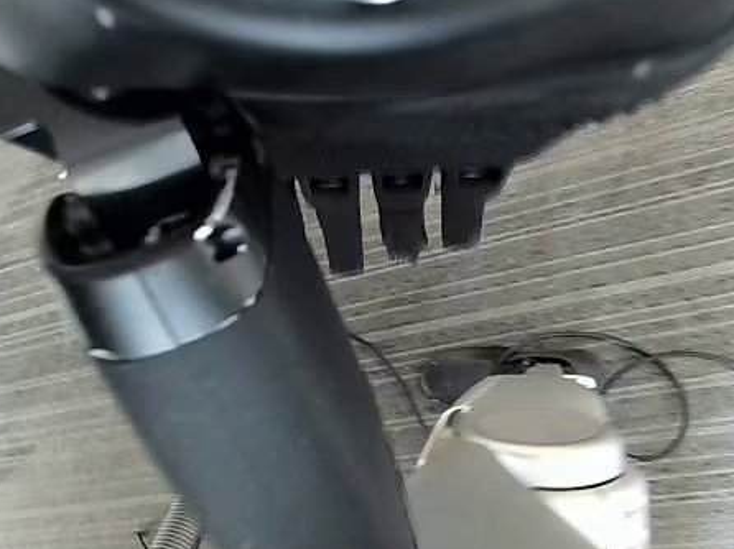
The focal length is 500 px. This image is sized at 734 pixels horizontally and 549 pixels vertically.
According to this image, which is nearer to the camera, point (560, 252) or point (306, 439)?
point (306, 439)

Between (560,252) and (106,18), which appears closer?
(106,18)

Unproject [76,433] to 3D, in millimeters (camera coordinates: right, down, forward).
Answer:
(-460, 252, 754)

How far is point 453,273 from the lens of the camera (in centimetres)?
62.8

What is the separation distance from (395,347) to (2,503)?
70.9 cm

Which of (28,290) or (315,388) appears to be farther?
(28,290)

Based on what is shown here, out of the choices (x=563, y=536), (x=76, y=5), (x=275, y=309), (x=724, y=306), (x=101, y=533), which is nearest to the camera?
(x=76, y=5)

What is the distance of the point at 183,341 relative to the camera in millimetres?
61

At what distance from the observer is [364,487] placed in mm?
86

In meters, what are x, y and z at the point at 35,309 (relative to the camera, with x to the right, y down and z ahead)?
(-0.549, 0.059, 0.794)

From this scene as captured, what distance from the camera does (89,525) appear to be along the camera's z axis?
2.400 ft

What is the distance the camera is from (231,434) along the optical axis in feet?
0.227

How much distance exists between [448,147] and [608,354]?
0.578m

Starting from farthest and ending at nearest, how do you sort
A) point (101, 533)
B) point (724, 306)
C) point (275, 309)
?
point (101, 533) → point (724, 306) → point (275, 309)

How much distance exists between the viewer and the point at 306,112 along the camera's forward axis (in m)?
0.061

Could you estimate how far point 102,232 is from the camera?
62 millimetres

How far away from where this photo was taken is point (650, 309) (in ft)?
1.864

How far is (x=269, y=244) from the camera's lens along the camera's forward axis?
6.7 centimetres

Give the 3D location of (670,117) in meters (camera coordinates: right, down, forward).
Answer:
(0.333, -0.172, 0.578)

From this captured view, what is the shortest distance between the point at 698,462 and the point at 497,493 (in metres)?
0.438

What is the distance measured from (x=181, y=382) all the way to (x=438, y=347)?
1.899ft

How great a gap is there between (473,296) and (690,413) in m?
0.259

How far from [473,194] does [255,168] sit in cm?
7.1
